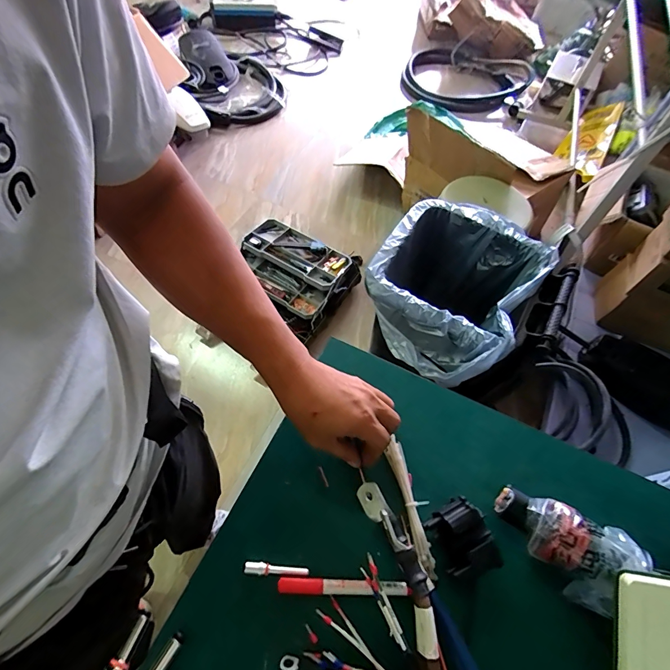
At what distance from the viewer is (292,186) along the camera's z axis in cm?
192.8

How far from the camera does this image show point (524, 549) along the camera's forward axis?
0.358 m

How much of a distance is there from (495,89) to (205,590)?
2.796m

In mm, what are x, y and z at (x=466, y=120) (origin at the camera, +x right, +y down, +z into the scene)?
(747, -1218, 2174)

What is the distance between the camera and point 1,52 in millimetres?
156

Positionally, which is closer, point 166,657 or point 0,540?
point 0,540

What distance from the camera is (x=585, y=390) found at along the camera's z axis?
45.49 inches

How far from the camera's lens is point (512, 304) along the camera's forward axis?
0.903m

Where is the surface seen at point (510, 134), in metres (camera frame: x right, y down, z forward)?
(0.807, -0.922, 1.761)

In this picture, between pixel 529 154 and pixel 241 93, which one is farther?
pixel 241 93

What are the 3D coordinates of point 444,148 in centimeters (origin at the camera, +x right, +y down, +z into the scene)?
(37.6, -64.2, 132.0)

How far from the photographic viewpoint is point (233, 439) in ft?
4.067

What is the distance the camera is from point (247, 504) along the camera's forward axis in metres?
0.377

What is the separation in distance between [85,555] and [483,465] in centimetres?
36.5

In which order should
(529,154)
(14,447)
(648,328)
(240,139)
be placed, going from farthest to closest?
1. (240,139)
2. (529,154)
3. (648,328)
4. (14,447)

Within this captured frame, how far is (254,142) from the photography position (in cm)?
206.2

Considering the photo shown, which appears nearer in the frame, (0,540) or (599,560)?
(0,540)

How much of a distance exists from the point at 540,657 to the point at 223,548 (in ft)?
0.974

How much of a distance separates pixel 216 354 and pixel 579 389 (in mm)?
1172

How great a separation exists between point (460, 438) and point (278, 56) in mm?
2718

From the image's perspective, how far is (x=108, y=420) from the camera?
0.272 m

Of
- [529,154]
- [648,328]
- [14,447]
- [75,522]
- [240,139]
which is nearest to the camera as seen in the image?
[14,447]

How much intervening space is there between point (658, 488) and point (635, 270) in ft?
3.521
